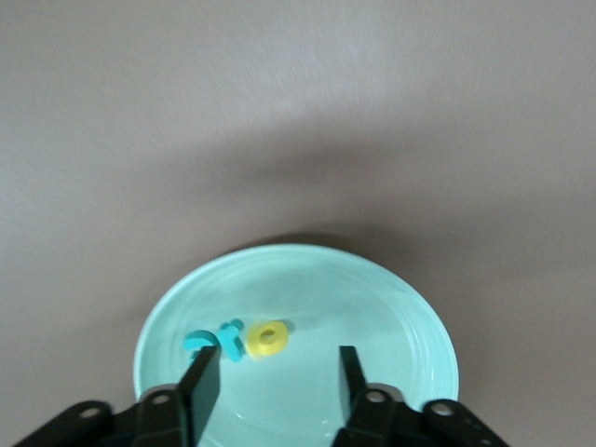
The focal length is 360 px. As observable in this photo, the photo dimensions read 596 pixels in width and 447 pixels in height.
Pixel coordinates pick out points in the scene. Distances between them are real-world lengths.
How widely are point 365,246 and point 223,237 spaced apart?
8.5cm

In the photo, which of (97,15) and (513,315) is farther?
(513,315)

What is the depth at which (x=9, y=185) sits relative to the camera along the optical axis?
21.2cm

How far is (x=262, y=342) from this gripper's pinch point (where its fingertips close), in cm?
5.6

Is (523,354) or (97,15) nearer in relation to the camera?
(97,15)

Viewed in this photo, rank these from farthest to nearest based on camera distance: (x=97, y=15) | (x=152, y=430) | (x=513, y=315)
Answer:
(x=513, y=315) → (x=97, y=15) → (x=152, y=430)

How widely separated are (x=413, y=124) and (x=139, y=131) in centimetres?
15.1

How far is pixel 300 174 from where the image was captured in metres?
0.20

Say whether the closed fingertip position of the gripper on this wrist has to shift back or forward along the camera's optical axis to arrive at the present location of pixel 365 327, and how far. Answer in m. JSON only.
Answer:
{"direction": "forward", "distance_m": 0.056}

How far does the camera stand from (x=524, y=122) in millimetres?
191

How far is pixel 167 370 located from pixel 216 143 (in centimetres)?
14.6

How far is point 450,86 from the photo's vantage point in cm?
18.8

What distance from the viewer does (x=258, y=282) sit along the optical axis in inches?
8.36

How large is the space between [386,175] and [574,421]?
22.1 centimetres

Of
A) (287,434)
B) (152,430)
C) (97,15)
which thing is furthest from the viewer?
(287,434)

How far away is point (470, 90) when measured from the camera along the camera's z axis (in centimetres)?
18.8

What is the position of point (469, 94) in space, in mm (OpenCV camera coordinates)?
(89, -70, 188)

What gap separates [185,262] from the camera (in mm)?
222

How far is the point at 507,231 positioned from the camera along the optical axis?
8.24 inches

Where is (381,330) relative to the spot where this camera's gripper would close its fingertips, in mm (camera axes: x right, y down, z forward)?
(59, 0, 54)

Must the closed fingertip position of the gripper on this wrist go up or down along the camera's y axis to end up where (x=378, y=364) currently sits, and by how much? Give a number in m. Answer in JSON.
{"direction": "down", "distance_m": 0.025}

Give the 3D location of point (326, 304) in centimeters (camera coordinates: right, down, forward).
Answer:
(1.5, 4.6, 21.6)

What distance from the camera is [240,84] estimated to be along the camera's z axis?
191mm

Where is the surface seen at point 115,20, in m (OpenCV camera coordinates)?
(-0.095, -0.107, 0.184)

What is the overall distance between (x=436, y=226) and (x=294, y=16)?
0.14 meters

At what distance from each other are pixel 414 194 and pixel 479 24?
90 millimetres
